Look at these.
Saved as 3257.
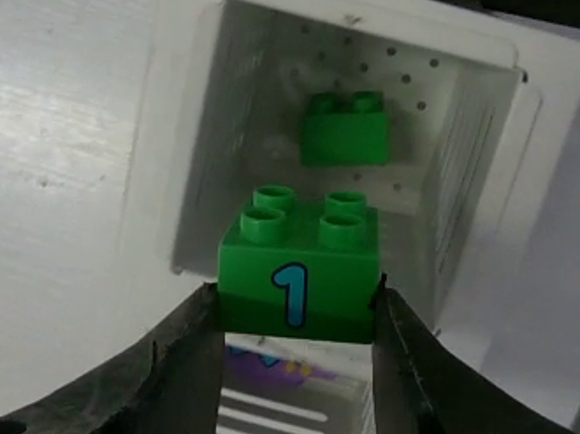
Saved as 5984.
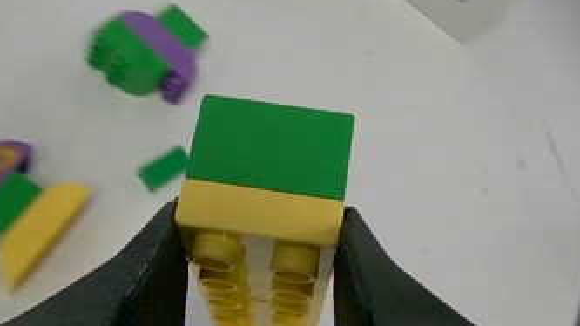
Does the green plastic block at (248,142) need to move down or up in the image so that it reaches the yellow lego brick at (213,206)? down
